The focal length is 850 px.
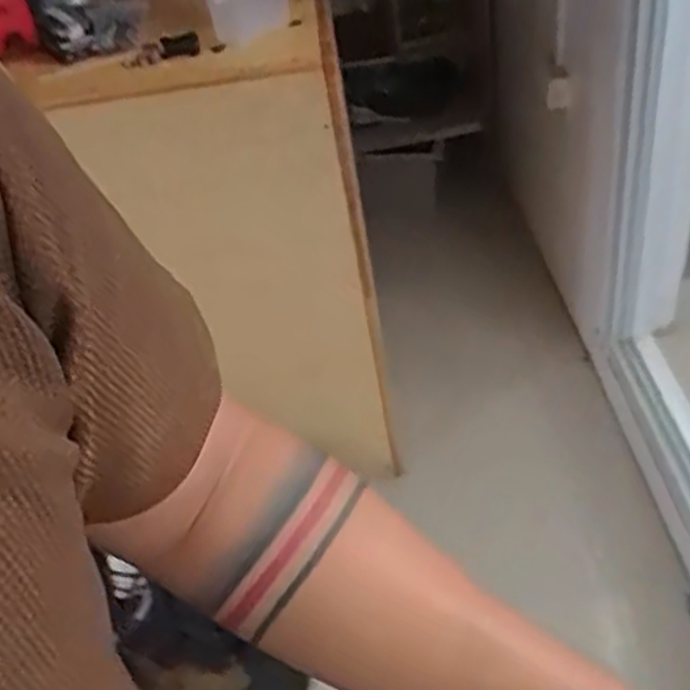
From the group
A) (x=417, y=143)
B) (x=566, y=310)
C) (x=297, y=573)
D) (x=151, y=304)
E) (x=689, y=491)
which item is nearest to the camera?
(x=151, y=304)

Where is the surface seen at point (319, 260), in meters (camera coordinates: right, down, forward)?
(-0.043, -0.144, 1.442)

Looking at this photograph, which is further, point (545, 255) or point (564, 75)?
point (545, 255)

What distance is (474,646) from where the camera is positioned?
0.410 meters

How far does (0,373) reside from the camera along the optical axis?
0.238m

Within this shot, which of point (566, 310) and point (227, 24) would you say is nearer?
point (227, 24)

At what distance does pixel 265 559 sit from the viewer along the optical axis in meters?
0.424

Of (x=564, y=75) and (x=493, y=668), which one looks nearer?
(x=493, y=668)

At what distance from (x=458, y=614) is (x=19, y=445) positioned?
9.88 inches

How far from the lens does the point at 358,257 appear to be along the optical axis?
1433 mm

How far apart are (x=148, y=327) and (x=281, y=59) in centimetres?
98.9

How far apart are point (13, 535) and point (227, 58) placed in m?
1.179

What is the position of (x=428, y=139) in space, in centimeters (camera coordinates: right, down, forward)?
(24.5, -60.3, 246.4)

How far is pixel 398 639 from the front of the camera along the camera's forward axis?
41.6cm

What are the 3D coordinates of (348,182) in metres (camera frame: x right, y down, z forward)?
(0.006, -0.265, 1.378)

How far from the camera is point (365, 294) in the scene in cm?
152.3

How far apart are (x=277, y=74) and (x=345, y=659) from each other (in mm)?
1034

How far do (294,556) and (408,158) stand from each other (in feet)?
7.373

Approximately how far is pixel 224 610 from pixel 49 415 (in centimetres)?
21.1

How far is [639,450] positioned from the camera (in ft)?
6.059

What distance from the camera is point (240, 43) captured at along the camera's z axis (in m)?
1.274

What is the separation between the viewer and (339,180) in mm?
1334

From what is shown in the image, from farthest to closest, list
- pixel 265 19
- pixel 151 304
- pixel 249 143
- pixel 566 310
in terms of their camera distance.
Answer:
pixel 566 310
pixel 249 143
pixel 265 19
pixel 151 304
